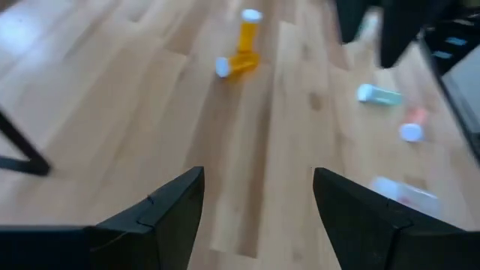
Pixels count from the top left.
The orange bottle @ (252,16): how far above or below the gripper axis, as the wrist camera sees it?
A. 99 millimetres up
B. 99 millimetres down

A.

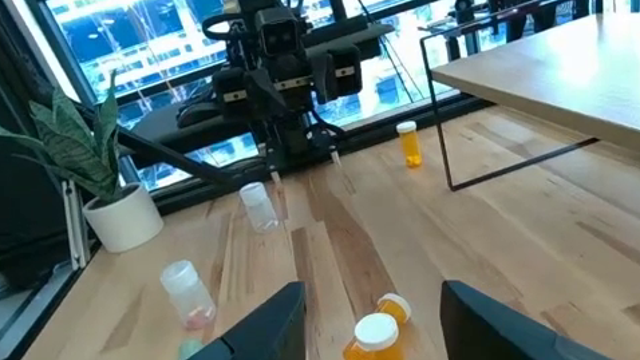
The orange bottle @ (376,329): how far above or below the gripper axis, as the wrist camera sees it?
A. 98 millimetres up
B. 98 millimetres down

B.

